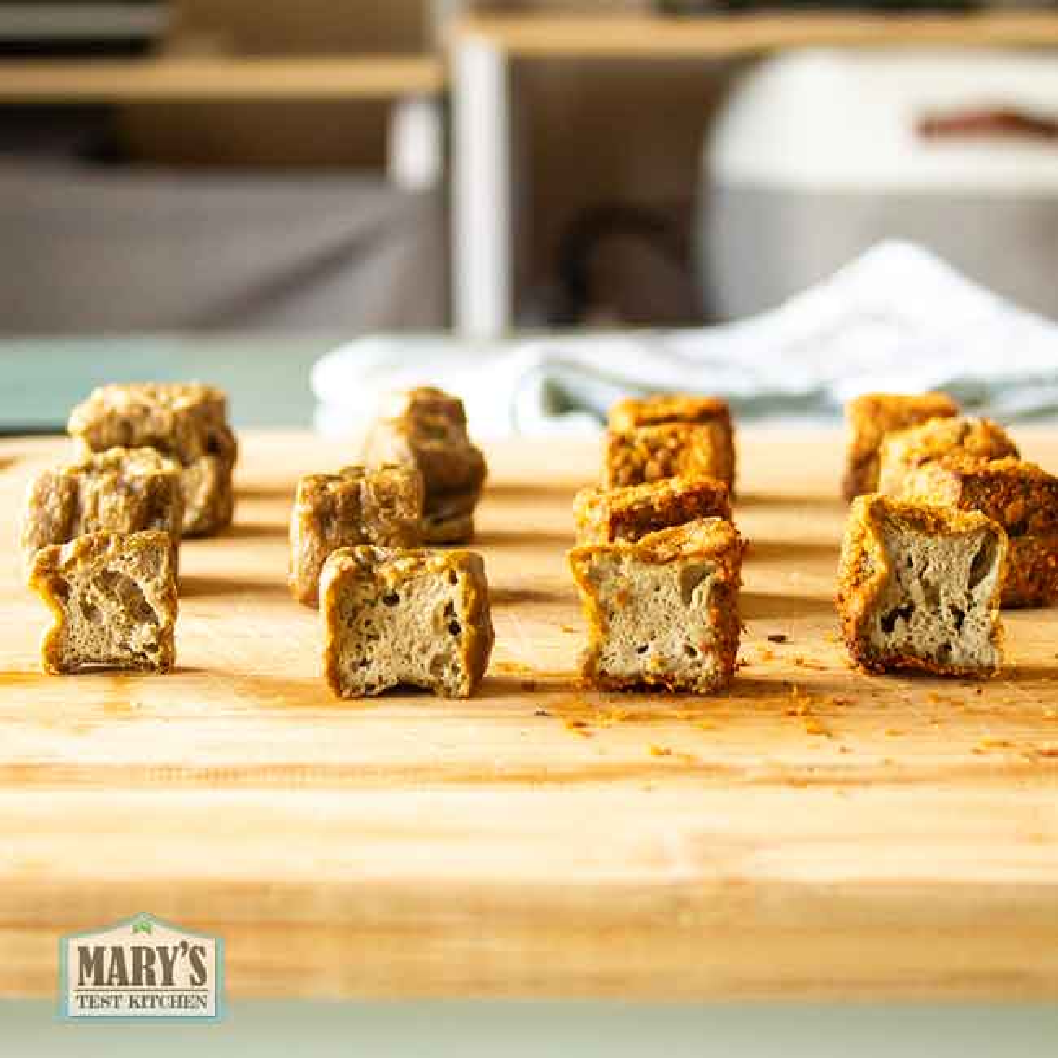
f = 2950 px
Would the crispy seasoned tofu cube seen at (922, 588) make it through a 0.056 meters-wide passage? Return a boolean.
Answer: True
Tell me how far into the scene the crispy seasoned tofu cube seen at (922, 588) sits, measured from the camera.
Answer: 0.393 meters
